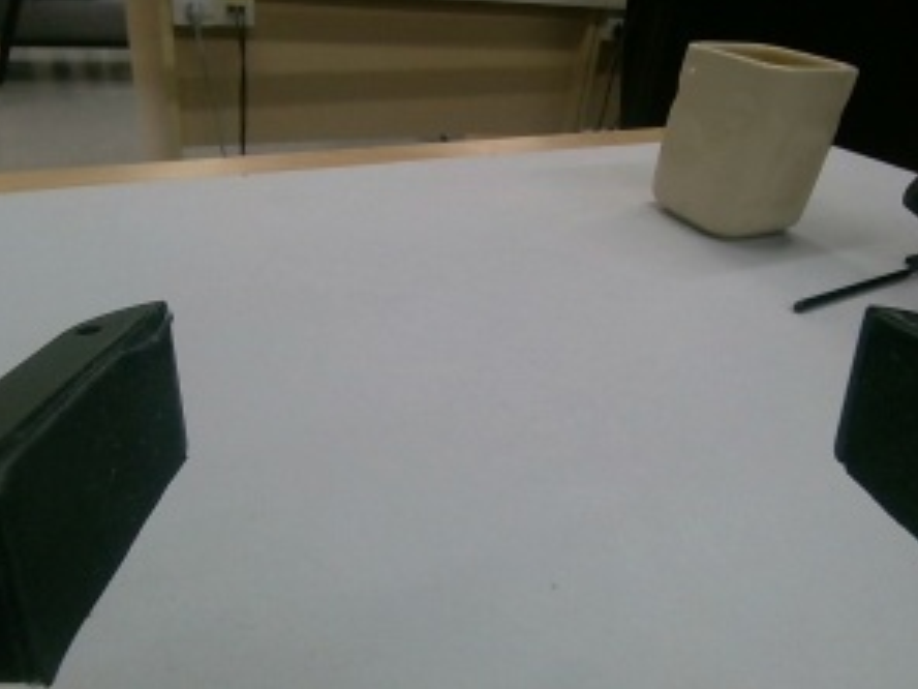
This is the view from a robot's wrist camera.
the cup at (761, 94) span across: 3.8 inches
